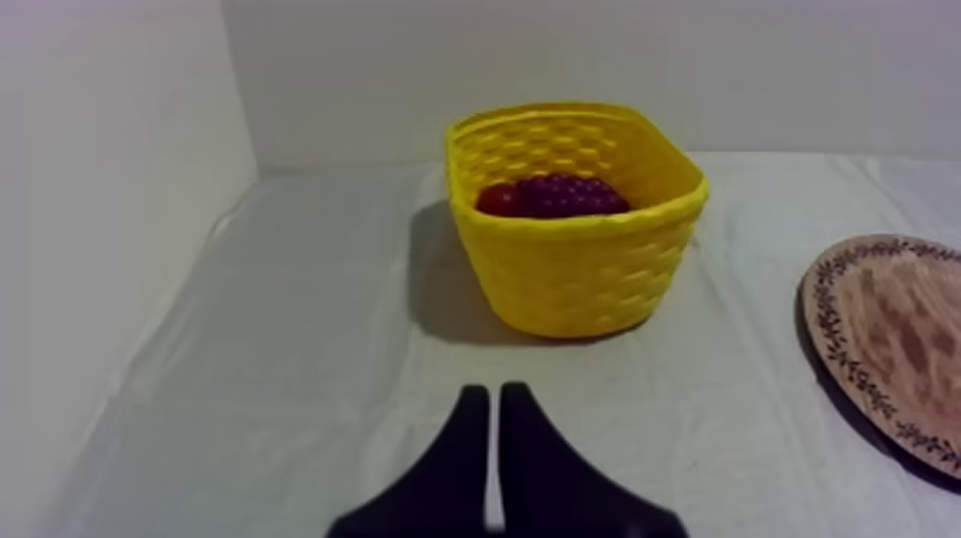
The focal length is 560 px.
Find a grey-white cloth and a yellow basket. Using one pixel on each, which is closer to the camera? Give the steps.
Grey-white cloth: at (286, 358), depth ≈ 43.9 cm
Yellow basket: at (579, 272), depth ≈ 37.6 cm
Compare the depths: 37.6 < 43.9
Closer: yellow basket
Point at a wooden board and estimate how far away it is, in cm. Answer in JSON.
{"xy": [894, 336], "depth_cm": 36.9}
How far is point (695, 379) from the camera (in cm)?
37.4
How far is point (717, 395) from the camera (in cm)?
35.8
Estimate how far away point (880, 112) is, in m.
0.631
